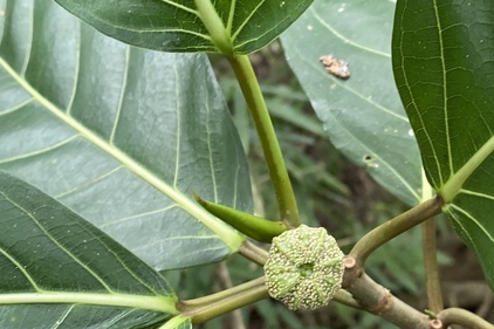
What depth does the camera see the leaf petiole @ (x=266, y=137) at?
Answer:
0.259 meters.
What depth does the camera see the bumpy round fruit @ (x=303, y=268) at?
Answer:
0.241 meters.
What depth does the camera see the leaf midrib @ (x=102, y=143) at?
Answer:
0.326 meters.
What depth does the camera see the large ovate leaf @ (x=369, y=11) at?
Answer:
0.344 meters.
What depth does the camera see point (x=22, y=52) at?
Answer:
0.344 meters.
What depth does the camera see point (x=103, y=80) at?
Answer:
0.333 meters.
